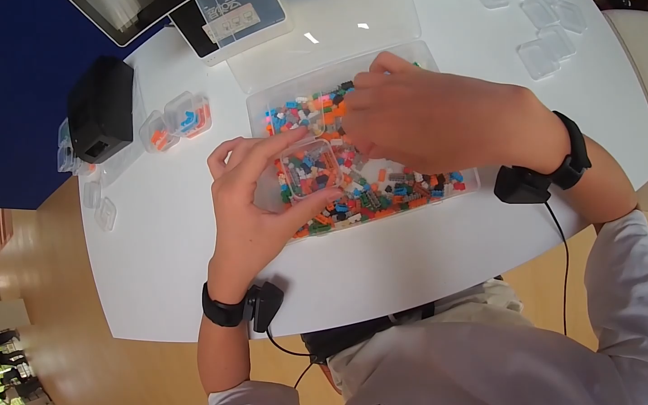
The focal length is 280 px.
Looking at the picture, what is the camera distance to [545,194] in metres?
0.21

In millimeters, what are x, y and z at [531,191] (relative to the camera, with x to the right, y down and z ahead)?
(193, -6, 205)

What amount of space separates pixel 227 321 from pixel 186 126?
0.27 metres

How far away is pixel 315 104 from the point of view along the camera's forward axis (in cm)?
33.0

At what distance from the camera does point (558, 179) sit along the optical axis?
0.569ft

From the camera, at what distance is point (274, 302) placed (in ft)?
1.00

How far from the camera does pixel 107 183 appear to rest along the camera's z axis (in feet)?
1.43

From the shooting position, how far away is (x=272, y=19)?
318 mm

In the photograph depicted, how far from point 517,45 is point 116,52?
749 mm

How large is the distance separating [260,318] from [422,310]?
23.7 centimetres

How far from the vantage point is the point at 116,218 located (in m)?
0.43

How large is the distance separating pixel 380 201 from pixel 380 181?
26mm

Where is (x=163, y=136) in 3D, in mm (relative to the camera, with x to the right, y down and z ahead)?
(-240, -93, 355)

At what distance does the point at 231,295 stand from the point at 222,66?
33.1 centimetres

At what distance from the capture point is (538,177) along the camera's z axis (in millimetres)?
200

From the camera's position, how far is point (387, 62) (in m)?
0.22

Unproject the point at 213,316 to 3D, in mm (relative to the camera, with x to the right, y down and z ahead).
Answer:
(-125, 133, 280)
